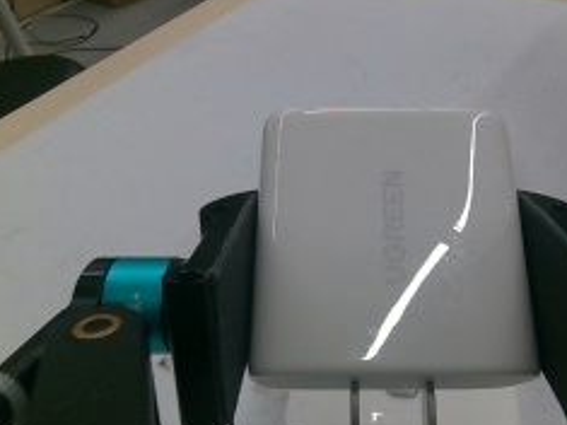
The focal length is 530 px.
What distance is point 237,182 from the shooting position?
35.0 centimetres

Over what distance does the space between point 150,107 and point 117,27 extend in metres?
2.018

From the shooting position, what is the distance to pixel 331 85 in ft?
1.396

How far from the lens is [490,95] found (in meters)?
0.386

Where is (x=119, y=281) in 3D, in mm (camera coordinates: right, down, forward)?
(-25, 11, 85)

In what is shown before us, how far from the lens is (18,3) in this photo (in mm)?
2364

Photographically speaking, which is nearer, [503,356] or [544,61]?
[503,356]

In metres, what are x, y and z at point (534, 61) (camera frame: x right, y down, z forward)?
(0.207, -0.125, 0.415)

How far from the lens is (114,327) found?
7.3 cm

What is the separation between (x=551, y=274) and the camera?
3.19 inches

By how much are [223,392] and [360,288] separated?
0.091 ft

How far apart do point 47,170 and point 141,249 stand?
0.410ft

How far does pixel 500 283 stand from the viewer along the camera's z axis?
0.284 feet

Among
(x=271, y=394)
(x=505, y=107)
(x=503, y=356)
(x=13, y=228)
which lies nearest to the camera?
(x=503, y=356)

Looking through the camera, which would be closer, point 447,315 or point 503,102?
point 447,315

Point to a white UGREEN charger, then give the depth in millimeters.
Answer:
[387, 264], 90 millimeters

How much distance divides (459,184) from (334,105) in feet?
1.045

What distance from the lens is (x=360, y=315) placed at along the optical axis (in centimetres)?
8.6
